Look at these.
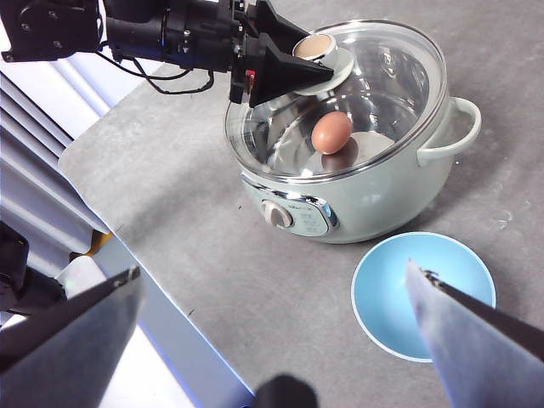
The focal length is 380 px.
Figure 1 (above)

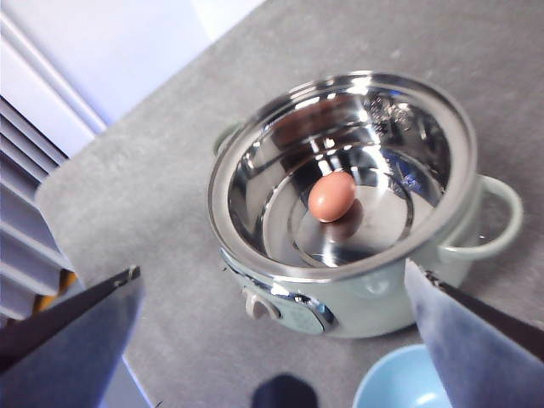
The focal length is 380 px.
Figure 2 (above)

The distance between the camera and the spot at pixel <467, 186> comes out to 28 cm.
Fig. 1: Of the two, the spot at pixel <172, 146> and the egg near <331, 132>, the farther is the spot at pixel <172, 146>.
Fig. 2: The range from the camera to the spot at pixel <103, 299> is 10 cm.
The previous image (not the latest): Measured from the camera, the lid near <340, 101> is 49 cm away.
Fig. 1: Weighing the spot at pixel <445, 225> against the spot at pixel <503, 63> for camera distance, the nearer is the spot at pixel <445, 225>.
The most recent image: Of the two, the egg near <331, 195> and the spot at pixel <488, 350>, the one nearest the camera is the spot at pixel <488, 350>.
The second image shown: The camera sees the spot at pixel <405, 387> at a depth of 31 cm.
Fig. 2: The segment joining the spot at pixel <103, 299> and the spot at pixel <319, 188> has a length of 30 cm.
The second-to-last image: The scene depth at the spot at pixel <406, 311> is 38 cm.
